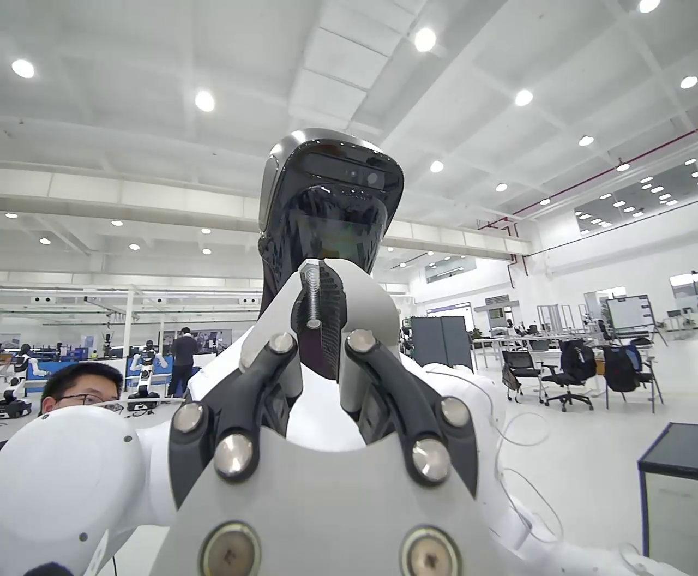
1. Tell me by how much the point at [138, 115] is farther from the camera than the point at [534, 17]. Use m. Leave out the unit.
0.9
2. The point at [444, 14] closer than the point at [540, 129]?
yes
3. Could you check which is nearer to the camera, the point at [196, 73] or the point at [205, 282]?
point at [196, 73]
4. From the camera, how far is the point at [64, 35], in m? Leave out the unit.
2.4
